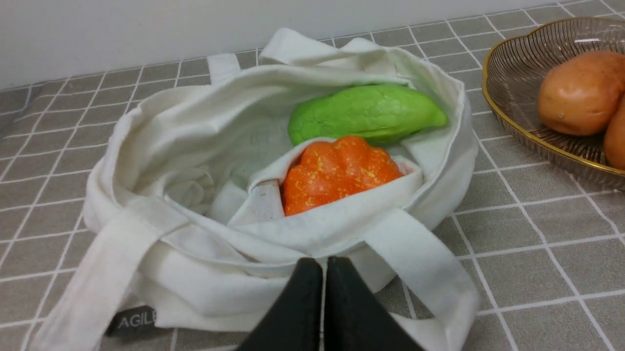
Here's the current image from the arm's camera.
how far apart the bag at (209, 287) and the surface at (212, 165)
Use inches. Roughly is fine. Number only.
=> 5
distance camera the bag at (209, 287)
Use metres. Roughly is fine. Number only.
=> 0.21
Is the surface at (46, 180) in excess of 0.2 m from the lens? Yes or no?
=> yes
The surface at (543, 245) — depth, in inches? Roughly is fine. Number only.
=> 11
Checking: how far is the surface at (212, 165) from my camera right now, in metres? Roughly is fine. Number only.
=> 0.30
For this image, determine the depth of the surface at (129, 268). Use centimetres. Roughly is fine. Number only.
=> 20
